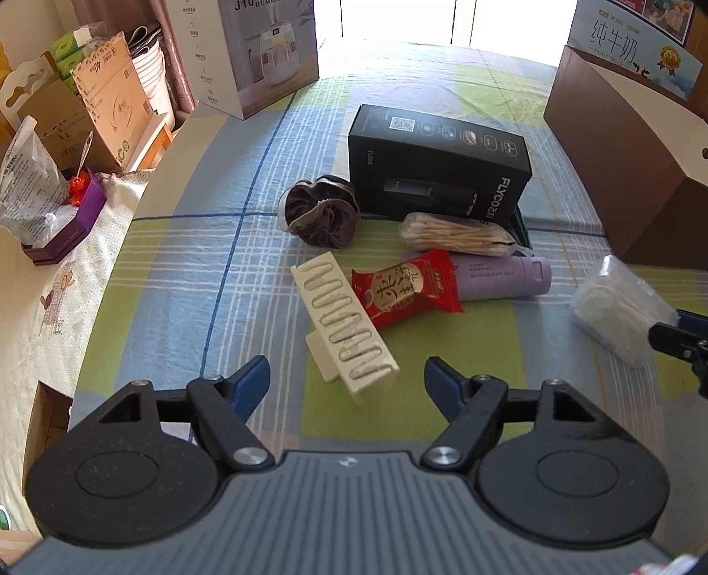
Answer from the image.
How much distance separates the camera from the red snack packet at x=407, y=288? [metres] 0.201 metres or so.
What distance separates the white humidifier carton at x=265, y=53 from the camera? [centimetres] About 30.2 centimetres.
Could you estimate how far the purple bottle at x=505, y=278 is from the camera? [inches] I'd say 8.3 inches.
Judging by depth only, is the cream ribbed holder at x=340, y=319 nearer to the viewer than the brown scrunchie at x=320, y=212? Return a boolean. true
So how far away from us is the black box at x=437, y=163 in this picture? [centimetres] I'd estimate 20.5 centimetres.
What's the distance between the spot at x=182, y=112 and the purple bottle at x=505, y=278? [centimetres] approx 159.9 centimetres
